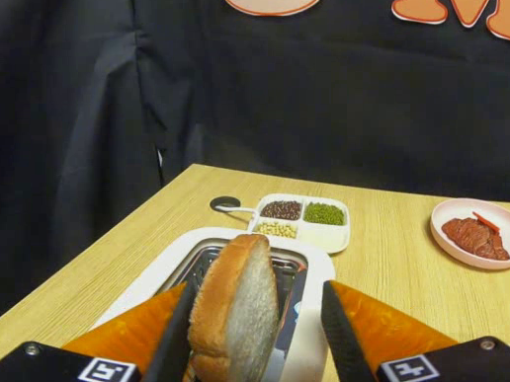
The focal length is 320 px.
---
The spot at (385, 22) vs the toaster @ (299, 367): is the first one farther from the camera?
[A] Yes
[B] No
[A] Yes
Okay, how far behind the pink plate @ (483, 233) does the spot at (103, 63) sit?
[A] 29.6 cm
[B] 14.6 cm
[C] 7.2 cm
[A] 29.6 cm
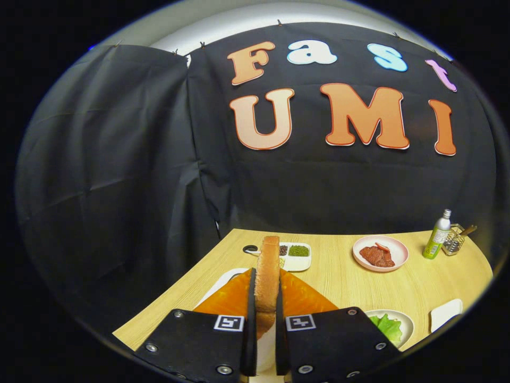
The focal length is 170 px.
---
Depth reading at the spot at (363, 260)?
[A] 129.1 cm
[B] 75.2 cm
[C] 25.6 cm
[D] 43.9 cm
[D] 43.9 cm
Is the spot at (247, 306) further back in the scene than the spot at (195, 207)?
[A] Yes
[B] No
[B] No
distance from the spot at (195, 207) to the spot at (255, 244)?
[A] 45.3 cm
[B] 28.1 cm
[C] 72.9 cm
[A] 45.3 cm
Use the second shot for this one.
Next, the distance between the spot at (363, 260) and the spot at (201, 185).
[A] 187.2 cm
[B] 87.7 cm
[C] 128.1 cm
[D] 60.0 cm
[B] 87.7 cm
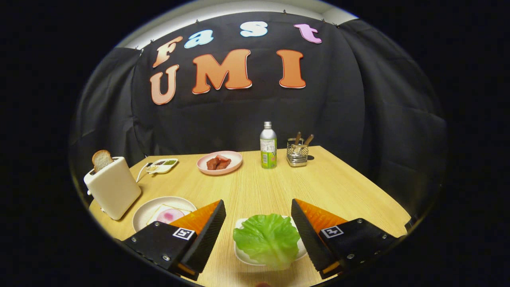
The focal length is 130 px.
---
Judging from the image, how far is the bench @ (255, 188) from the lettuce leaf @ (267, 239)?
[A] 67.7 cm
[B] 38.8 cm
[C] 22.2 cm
[C] 22.2 cm
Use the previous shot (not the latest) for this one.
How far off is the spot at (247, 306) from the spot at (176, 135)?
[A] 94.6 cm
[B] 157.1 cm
[A] 94.6 cm
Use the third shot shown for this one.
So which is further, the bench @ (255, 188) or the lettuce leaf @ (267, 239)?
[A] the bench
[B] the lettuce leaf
[A] the bench
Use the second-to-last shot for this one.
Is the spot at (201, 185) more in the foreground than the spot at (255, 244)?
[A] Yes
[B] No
[B] No
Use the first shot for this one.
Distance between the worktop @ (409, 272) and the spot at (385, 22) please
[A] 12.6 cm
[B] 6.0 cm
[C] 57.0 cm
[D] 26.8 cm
[C] 57.0 cm
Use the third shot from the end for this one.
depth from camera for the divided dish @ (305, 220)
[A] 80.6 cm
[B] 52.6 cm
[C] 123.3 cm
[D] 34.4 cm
[B] 52.6 cm
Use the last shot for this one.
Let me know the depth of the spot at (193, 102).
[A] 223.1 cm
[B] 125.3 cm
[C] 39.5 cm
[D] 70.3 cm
[D] 70.3 cm
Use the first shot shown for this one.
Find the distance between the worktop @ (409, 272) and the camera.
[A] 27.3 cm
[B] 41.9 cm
[B] 41.9 cm
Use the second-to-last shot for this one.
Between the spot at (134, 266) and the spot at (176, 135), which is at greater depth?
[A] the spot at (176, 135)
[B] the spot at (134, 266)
[A] the spot at (176, 135)
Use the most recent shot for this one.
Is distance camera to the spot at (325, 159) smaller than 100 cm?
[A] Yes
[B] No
[A] Yes
